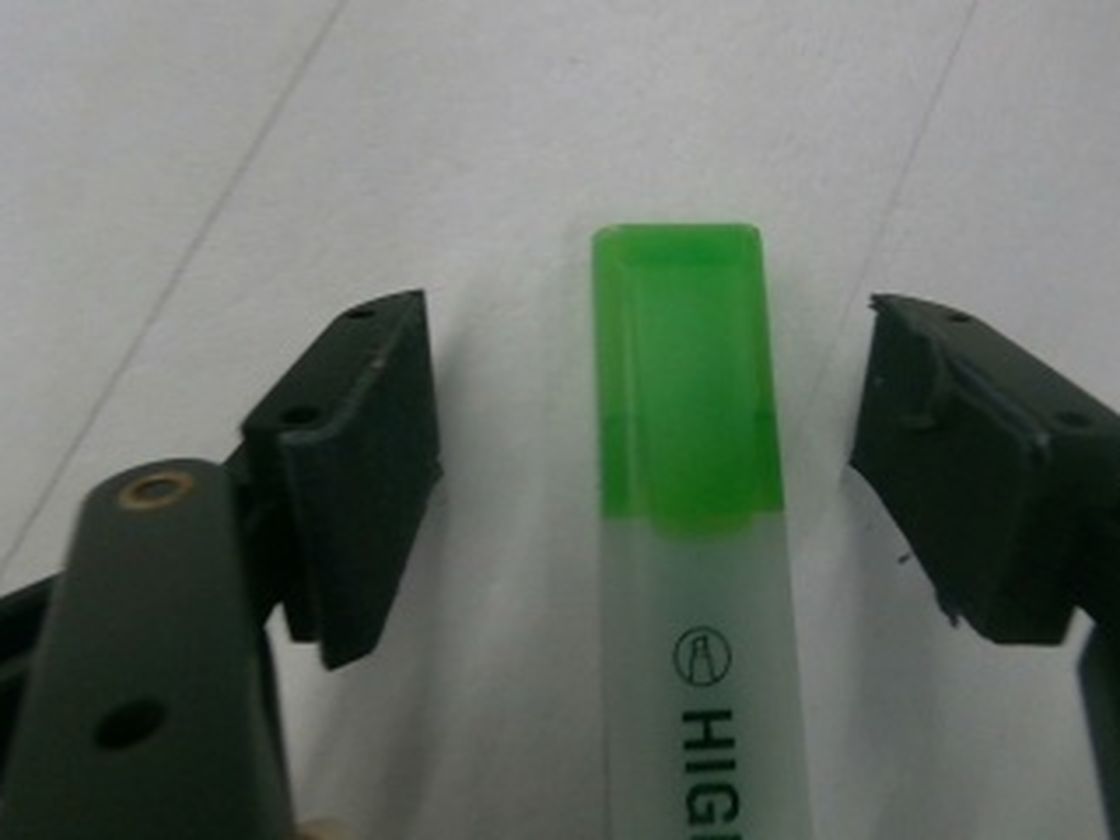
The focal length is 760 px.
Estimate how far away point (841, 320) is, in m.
0.114
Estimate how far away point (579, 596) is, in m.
0.105
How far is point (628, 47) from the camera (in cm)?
11.9
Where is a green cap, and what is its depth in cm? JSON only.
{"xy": [687, 428], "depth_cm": 9.5}
